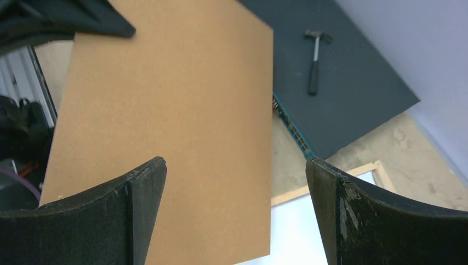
How far off are the gripper fingertips from the brown backing board @ (168, 95)? 6.3 inches
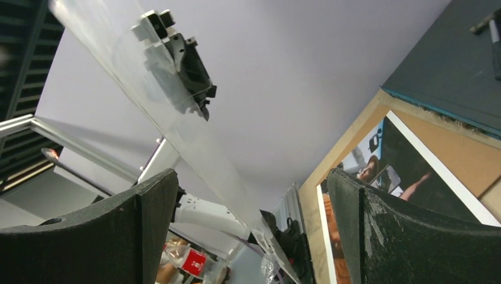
How far off are the gripper fingertips from the brown backing board @ (467, 150)? 16.5 inches
